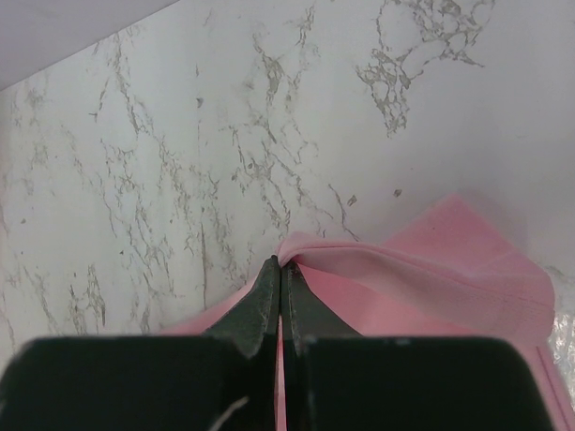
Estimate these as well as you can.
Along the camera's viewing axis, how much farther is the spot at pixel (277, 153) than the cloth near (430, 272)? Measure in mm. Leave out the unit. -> 63
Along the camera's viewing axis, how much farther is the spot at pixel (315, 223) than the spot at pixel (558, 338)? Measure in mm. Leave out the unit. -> 66
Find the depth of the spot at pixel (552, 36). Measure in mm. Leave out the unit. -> 169
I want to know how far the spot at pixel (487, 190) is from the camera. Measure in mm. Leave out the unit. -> 182
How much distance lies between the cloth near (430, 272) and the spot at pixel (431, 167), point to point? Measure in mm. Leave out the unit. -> 56
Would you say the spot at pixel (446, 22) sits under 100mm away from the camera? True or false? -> False
